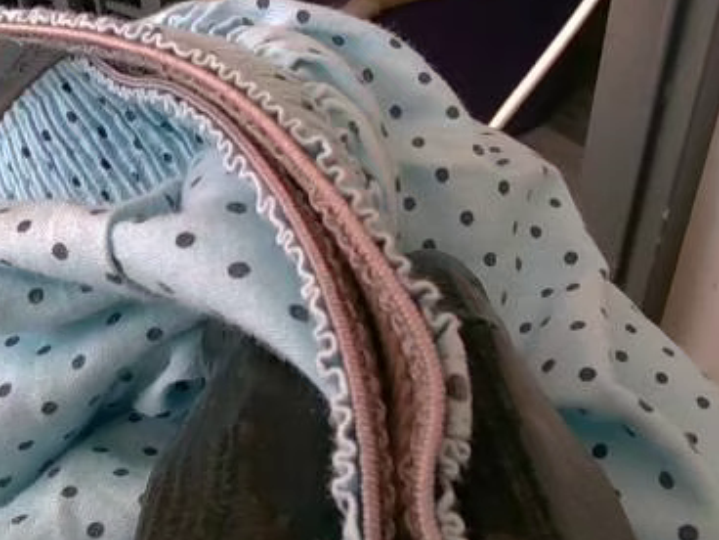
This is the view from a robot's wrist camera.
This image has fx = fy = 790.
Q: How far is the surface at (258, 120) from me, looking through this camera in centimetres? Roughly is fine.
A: Relative to the camera, the surface at (258, 120) sits at a depth of 7cm.
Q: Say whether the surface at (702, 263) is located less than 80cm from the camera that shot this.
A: yes
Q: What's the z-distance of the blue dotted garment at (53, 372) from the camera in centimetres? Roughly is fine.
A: The blue dotted garment at (53, 372) appears at a camera distance of 9cm.
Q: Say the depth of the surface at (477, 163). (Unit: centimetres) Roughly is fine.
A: The picture puts the surface at (477, 163) at a depth of 12cm.
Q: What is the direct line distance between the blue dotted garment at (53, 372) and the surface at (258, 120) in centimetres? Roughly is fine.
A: distance from the blue dotted garment at (53, 372) to the surface at (258, 120) is roughly 4cm
